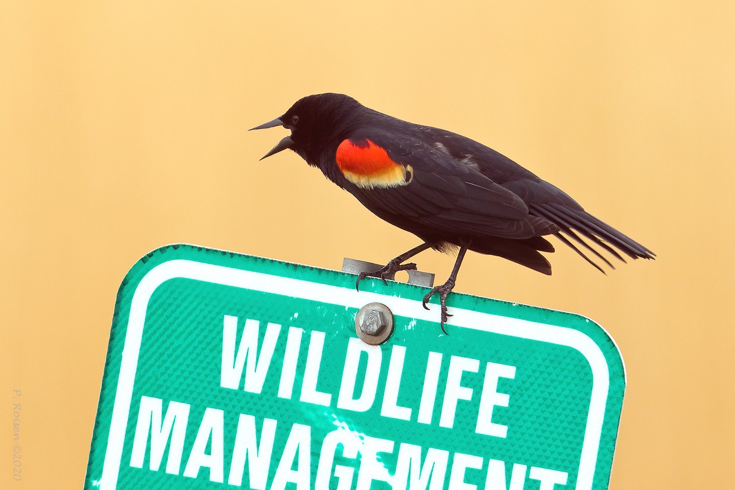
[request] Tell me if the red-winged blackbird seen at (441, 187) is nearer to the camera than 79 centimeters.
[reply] Yes.
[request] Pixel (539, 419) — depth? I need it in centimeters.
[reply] Somewhere near 40.8 centimeters.
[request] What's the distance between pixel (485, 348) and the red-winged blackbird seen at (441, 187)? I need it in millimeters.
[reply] The distance is about 119 millimeters.
